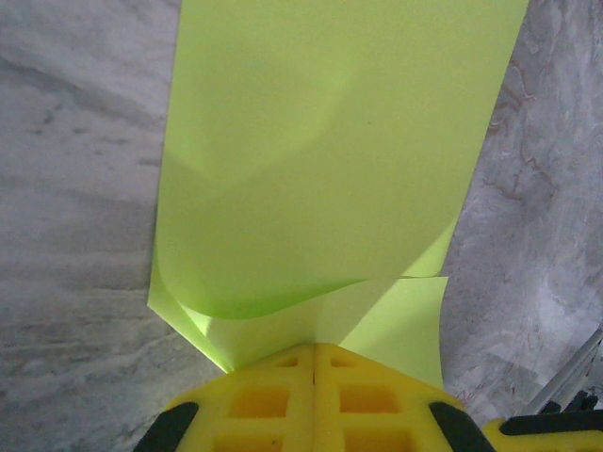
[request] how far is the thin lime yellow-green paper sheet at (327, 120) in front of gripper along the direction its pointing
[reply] About 0.006 meters.
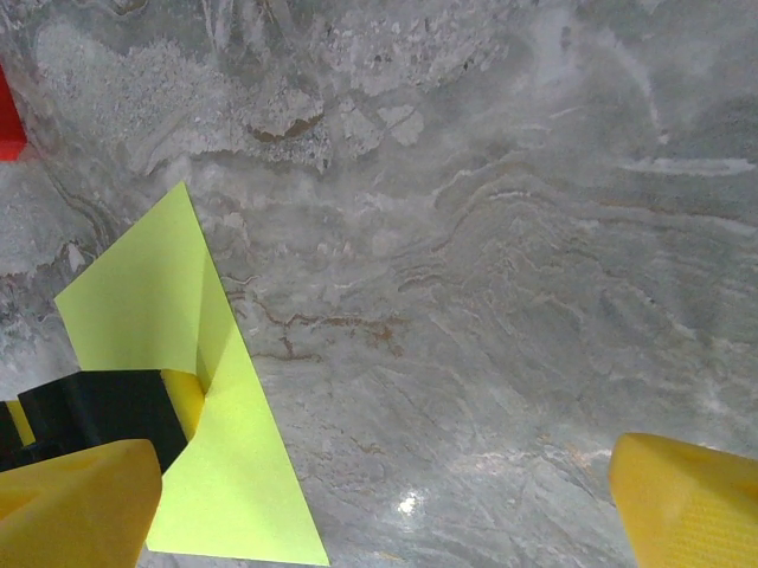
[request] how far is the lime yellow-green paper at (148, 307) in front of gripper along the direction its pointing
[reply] About 0.156 meters.
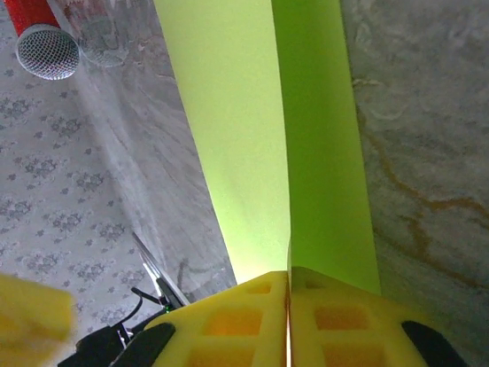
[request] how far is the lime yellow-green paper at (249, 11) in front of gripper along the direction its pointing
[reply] About 0.023 meters.
